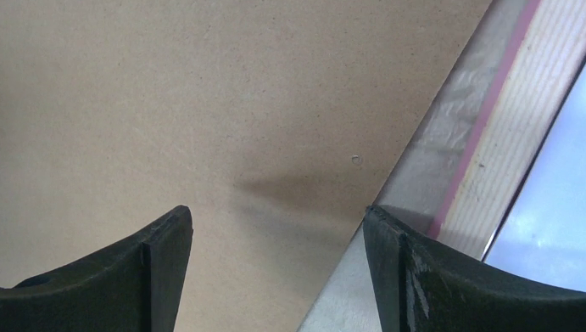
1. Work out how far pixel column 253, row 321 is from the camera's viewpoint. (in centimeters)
approximately 18.5 cm
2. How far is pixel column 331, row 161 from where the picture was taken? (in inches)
approximately 5.8 in
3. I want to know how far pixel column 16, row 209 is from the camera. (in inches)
approximately 8.8 in
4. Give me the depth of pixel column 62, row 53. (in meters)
approximately 0.177 m
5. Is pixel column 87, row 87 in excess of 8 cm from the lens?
yes
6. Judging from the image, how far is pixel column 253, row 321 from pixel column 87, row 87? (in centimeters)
approximately 14.3 cm
